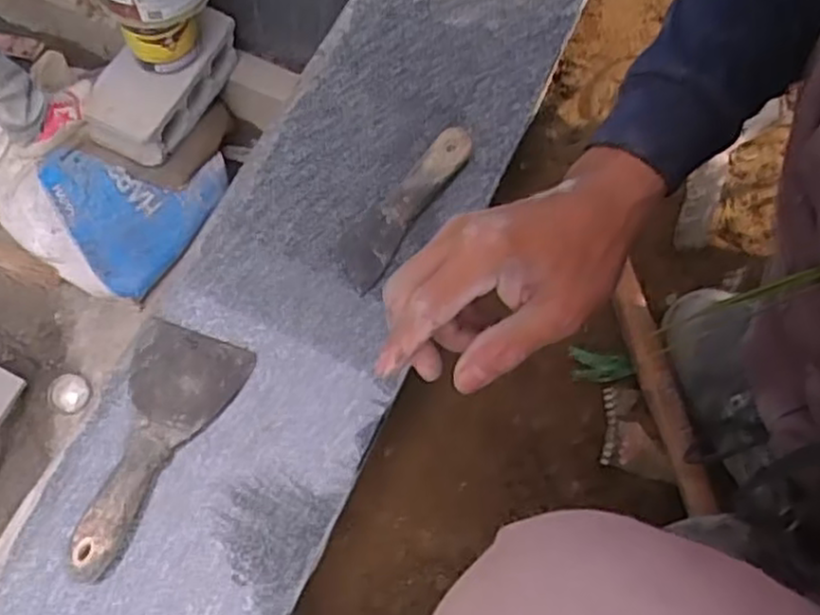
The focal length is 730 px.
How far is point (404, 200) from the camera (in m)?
0.63
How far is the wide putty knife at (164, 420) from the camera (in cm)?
54.9
